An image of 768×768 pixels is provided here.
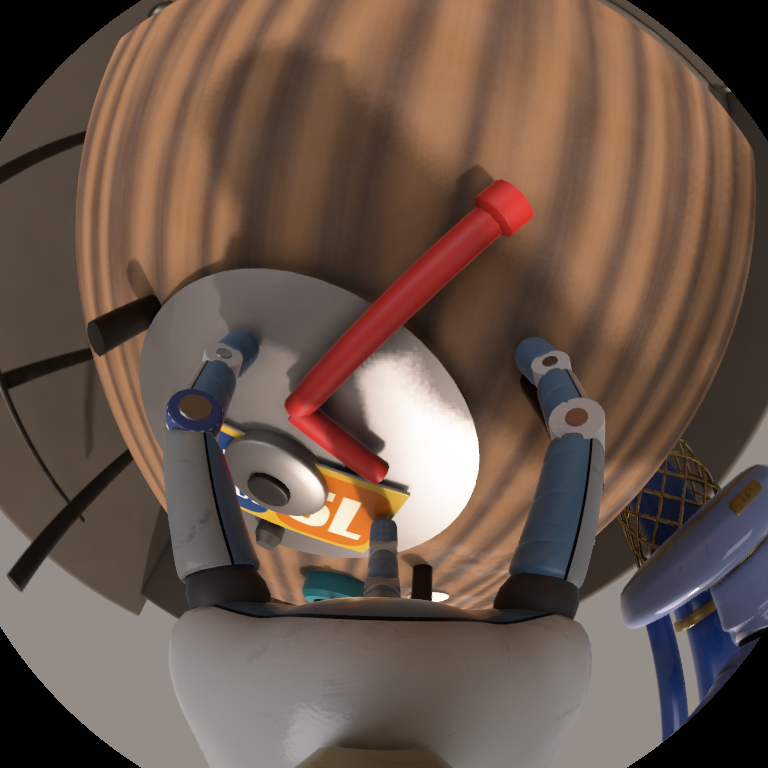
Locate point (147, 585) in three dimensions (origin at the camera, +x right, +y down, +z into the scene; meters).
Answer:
(-1.813, 1.545, 1.111)

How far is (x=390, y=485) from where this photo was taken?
16.4cm

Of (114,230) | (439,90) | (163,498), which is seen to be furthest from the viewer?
(163,498)

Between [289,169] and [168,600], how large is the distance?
2.503 meters

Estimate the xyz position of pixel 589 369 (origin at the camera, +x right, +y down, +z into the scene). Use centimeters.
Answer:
(11.5, -0.8, 12.3)

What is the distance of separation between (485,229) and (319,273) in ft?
0.243

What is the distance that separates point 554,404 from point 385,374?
0.074m

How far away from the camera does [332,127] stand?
0.265ft

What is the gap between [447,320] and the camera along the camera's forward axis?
0.122m

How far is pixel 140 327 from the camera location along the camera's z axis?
0.381 feet

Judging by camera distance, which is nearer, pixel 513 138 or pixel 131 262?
pixel 513 138

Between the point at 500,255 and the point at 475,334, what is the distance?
39 mm

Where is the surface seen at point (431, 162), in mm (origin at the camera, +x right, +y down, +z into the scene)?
(20, -92, 87)

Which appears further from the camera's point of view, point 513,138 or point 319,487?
point 319,487

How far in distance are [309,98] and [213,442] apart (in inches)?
5.73

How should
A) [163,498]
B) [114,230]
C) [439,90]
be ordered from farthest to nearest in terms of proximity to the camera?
[163,498], [114,230], [439,90]

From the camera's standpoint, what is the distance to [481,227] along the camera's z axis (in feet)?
0.262

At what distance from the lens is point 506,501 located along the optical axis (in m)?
0.182

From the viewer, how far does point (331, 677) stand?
1.5 cm

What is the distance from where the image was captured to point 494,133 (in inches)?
2.96

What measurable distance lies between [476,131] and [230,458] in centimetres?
21.9

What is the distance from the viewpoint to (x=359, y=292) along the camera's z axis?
114mm

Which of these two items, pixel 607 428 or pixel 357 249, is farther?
pixel 607 428
